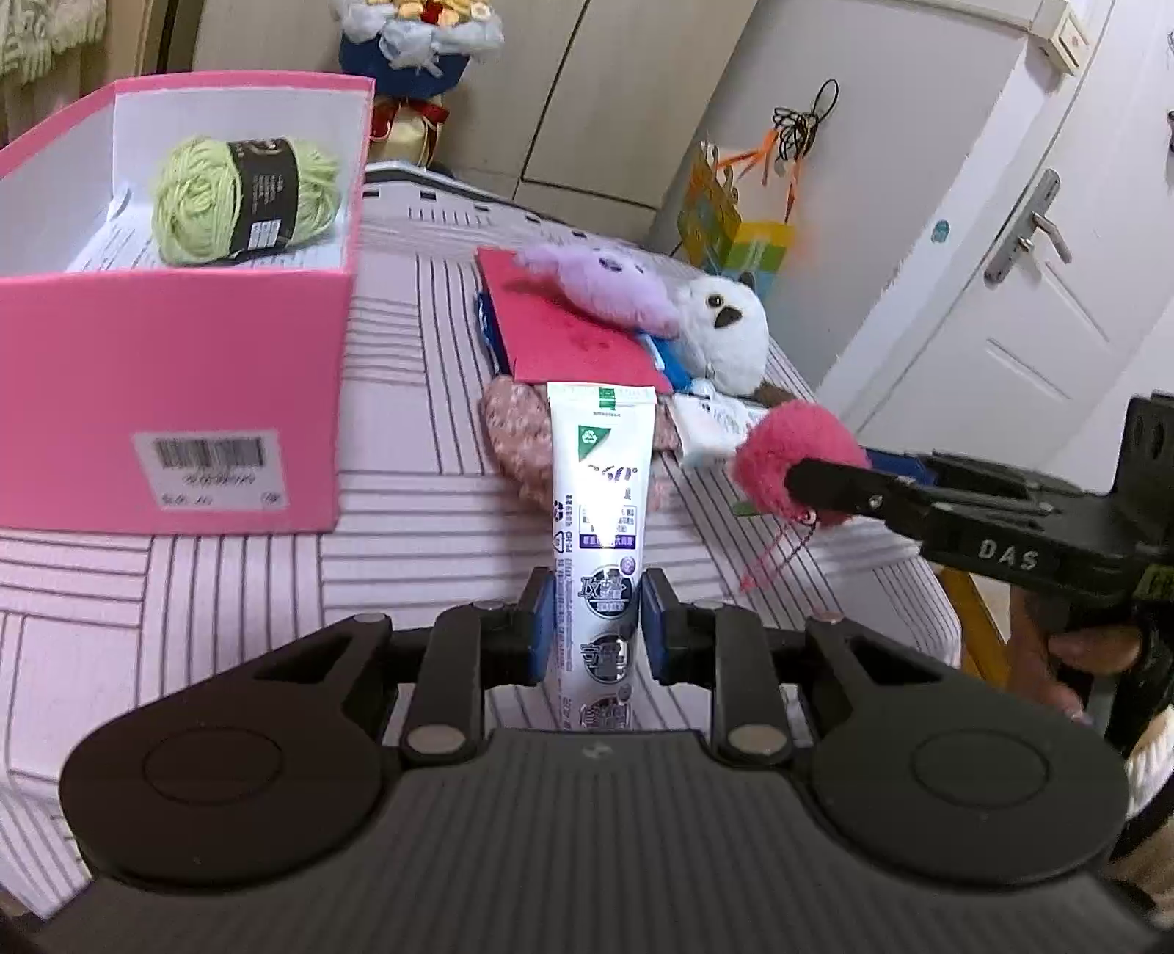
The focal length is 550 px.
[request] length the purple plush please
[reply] Roughly 9.4 cm at its longest.
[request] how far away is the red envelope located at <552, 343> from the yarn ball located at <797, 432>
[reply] approx 14.4 cm
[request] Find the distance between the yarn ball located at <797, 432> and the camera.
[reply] It's roughly 21.3 cm from the lens.
